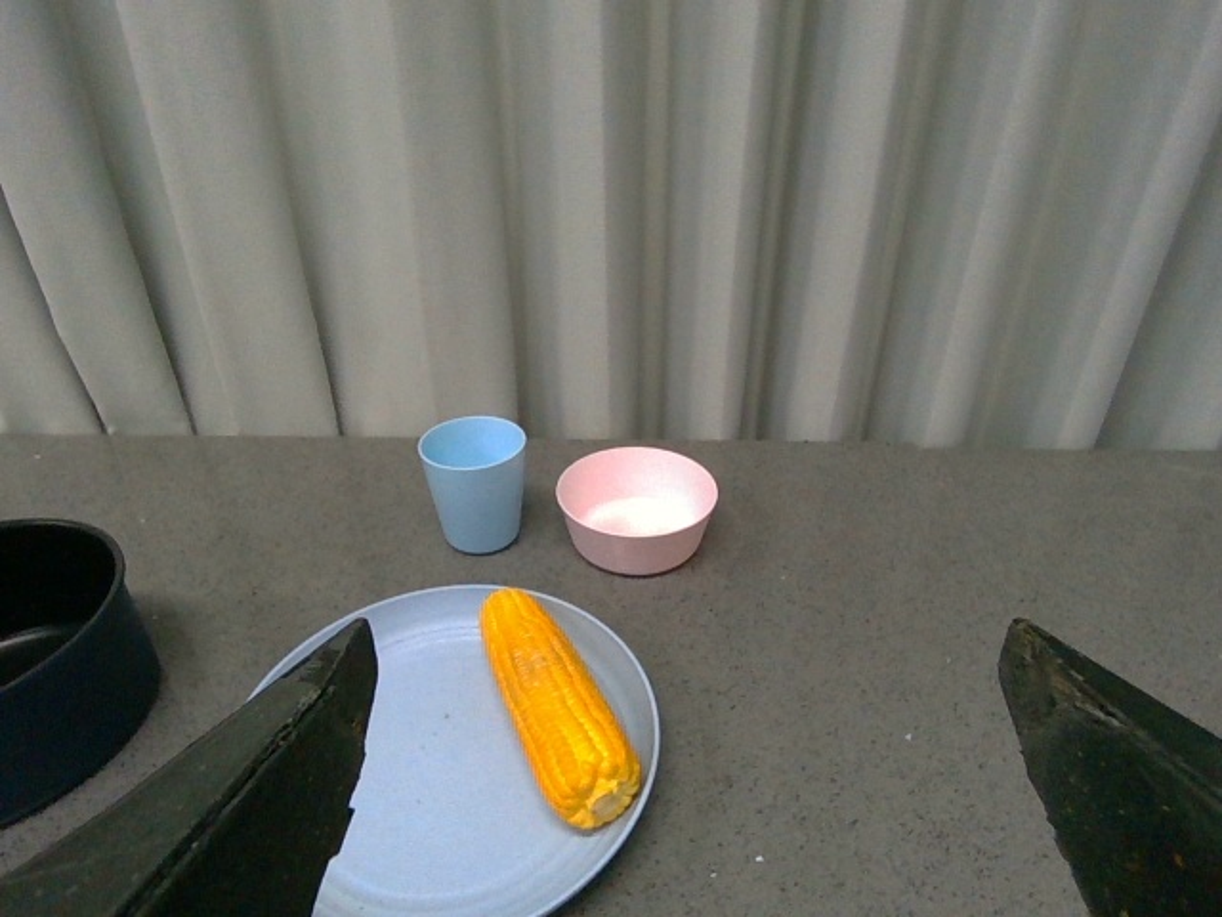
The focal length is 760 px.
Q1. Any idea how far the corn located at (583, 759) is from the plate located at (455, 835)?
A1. 8.0 centimeters.

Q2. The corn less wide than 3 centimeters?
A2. No.

